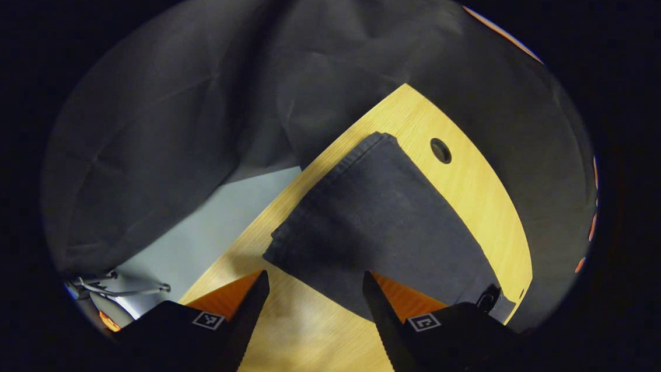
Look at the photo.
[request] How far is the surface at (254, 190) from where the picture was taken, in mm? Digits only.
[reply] 1021
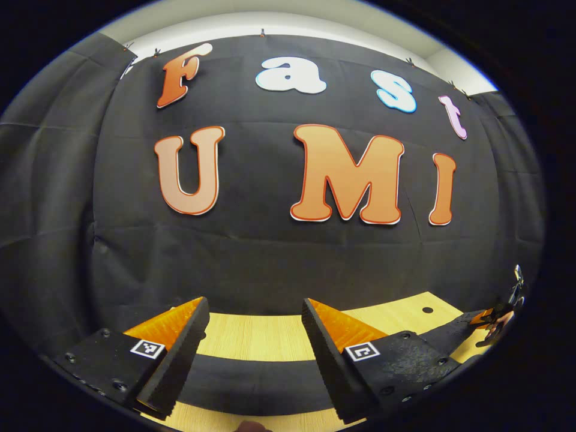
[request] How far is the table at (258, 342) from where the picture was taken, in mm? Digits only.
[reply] 479
